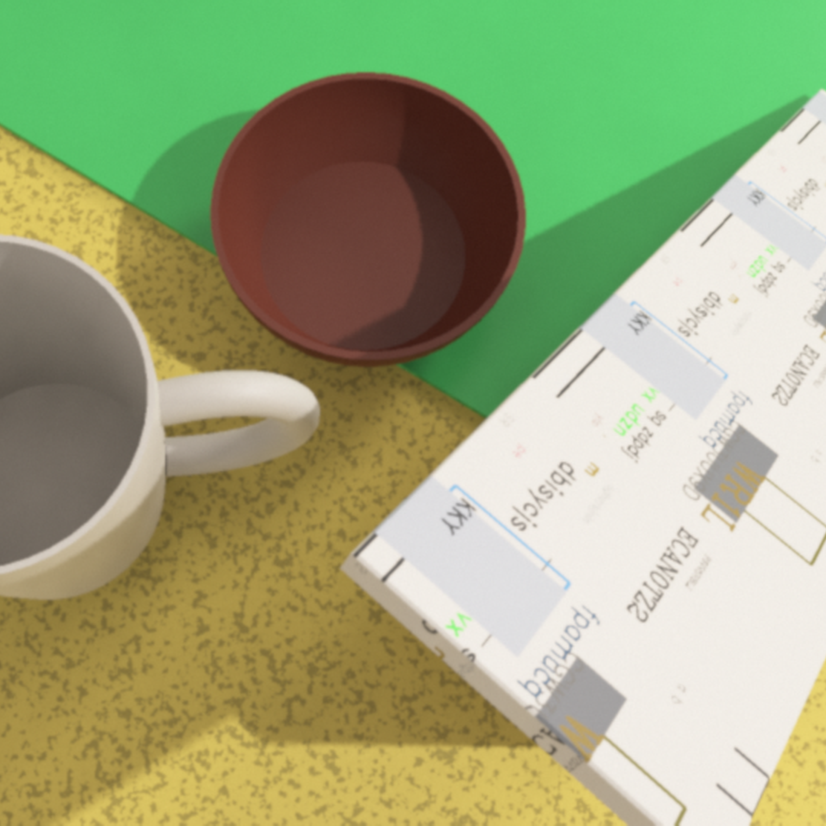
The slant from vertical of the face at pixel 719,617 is 58 deg.
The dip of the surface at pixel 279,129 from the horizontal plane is 75 deg.
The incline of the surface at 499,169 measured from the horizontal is 81 deg.
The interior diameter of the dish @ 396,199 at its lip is 7.8 centimeters.
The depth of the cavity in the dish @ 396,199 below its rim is 2.7 centimeters.
